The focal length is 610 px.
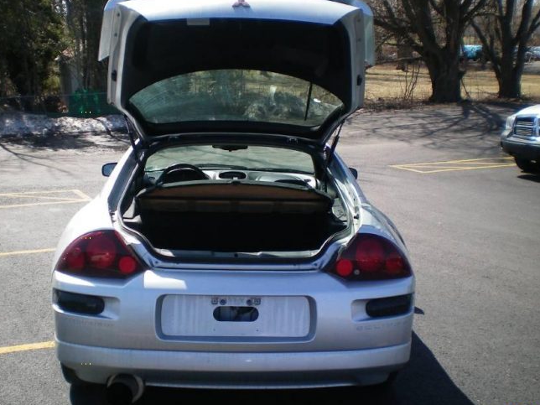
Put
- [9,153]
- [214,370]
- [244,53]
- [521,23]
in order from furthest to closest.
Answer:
1. [521,23]
2. [9,153]
3. [244,53]
4. [214,370]

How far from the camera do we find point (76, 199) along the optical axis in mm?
8813

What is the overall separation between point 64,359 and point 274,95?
8.70ft

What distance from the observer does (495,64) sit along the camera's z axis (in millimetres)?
25746

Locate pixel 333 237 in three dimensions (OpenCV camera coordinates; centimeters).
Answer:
(33, 18, 315)

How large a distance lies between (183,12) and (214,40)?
2.51 feet

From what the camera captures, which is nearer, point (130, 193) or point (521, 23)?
point (130, 193)

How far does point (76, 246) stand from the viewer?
2966 millimetres

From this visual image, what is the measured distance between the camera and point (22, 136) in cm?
1666

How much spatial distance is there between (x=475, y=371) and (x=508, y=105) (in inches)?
841

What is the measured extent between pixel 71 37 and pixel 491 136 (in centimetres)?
1382

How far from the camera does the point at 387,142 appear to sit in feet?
52.9

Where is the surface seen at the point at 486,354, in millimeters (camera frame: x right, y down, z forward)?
(1421, 996, 4039)

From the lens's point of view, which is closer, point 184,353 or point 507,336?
point 184,353

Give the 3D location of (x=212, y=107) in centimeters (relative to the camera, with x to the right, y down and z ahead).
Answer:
(-43, -71, 450)

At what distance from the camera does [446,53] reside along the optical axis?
24205 millimetres

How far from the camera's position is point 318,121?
450 centimetres

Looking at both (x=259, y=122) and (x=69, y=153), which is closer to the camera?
(x=259, y=122)

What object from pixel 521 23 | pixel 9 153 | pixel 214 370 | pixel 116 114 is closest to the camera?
pixel 214 370

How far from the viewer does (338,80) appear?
13.7 ft

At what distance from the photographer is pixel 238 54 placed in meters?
4.26

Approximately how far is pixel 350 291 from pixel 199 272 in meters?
0.72

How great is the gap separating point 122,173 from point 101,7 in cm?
1772
